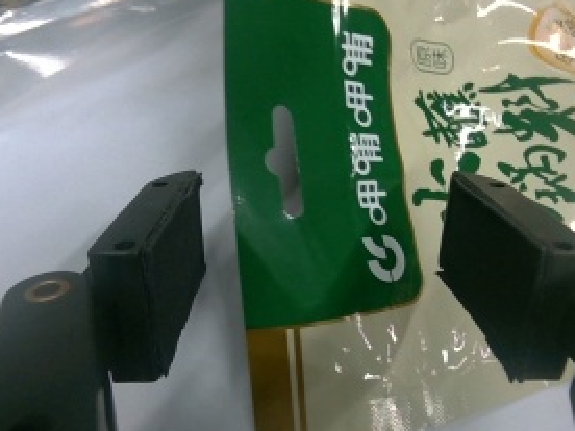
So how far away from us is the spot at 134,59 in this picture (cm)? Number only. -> 12.4
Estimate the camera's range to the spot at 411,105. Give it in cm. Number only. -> 12.4
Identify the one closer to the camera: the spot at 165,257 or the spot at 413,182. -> spot at 165,257
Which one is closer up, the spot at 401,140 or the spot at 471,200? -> spot at 471,200
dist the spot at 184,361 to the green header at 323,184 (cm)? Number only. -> 5.2
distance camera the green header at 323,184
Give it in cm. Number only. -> 10.5
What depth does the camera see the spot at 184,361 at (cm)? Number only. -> 10.3
